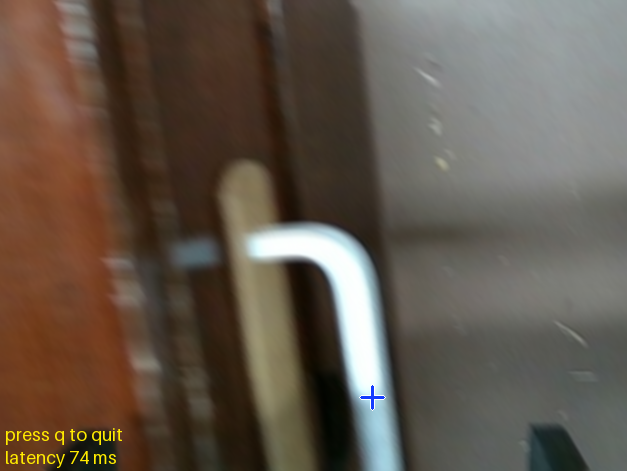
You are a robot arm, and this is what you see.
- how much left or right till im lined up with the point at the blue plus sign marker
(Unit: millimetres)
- Right 11 mm.
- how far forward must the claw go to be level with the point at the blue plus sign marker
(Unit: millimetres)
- ~36 mm.
